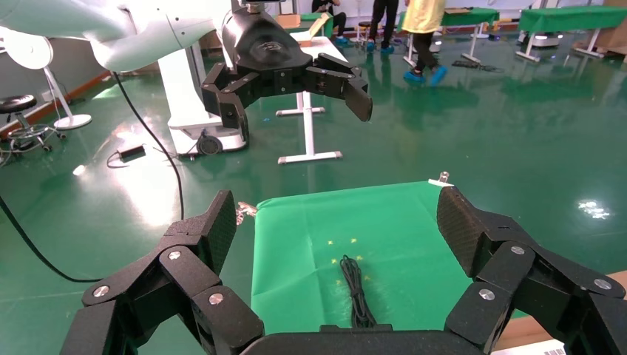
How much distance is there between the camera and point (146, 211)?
5.508ft

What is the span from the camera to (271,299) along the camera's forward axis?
726mm

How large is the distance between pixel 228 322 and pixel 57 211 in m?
2.11

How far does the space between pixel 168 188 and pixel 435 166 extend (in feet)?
5.17

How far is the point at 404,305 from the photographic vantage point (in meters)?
0.69

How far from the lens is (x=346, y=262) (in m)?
0.79

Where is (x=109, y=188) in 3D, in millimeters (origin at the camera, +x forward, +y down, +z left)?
(1866, 46, 1200)

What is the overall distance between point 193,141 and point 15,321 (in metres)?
1.28

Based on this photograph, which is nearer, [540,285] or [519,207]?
[540,285]

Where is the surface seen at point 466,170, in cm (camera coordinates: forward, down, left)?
(188.9, -6.3, -88.5)

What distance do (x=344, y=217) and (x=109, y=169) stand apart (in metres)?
1.80

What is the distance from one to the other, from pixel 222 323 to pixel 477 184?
192.9cm

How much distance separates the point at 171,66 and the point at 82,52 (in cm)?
263.0

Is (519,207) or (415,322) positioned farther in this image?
(519,207)

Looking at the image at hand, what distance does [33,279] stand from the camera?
1297 mm

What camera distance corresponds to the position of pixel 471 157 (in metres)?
2.00

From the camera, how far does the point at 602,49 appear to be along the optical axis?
3.68 meters

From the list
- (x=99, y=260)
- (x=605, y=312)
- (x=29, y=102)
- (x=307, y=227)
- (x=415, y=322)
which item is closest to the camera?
(x=605, y=312)

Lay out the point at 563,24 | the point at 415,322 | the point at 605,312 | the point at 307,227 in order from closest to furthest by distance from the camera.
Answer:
1. the point at 605,312
2. the point at 415,322
3. the point at 307,227
4. the point at 563,24

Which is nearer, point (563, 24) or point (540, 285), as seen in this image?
point (540, 285)

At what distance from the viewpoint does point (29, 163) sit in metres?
2.13

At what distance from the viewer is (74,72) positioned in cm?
339.4

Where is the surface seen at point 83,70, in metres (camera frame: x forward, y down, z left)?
(3.528, -1.222, 2.561)
